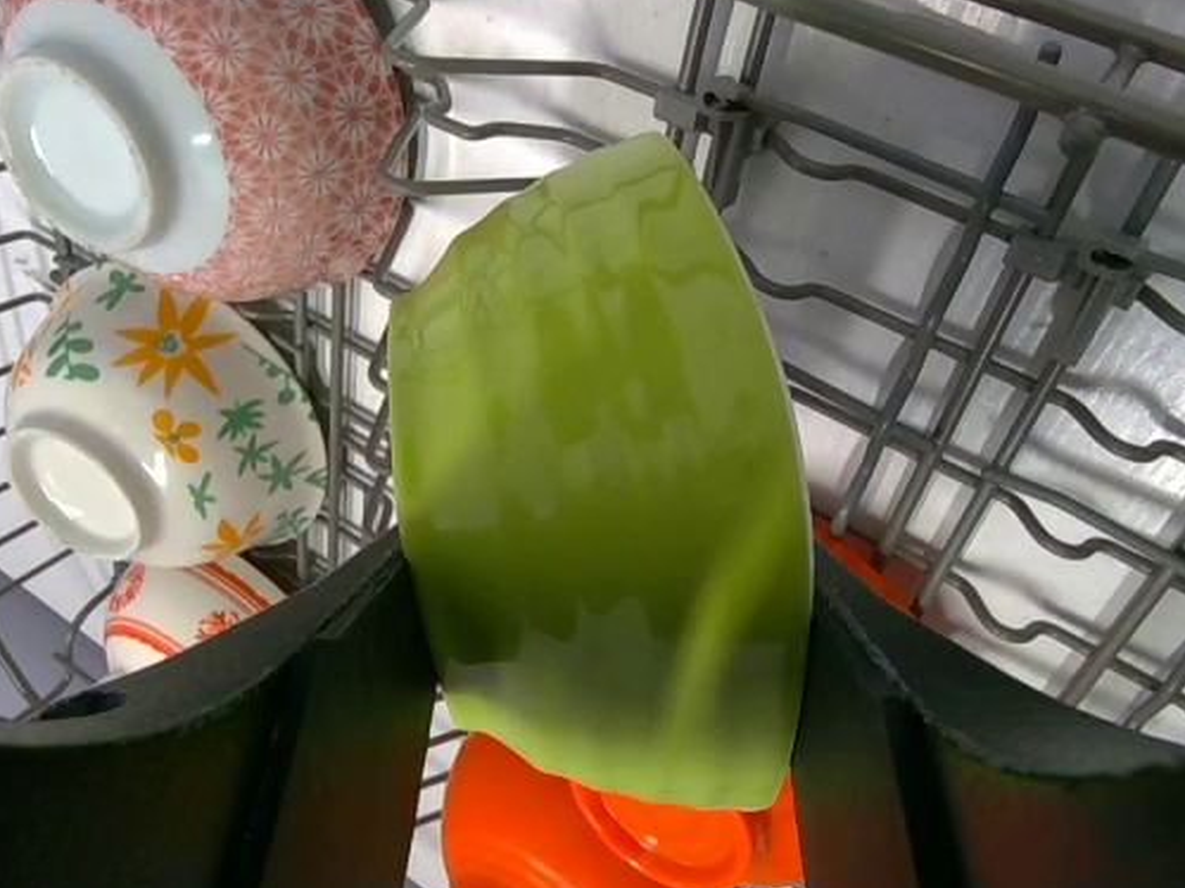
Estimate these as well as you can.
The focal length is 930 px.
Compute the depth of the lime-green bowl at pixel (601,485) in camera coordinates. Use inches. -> 4.3 inches
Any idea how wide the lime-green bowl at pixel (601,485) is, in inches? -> 2.0 inches
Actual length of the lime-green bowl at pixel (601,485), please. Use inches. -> 3.4 inches
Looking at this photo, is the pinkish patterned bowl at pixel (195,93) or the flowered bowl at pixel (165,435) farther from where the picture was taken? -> The flowered bowl
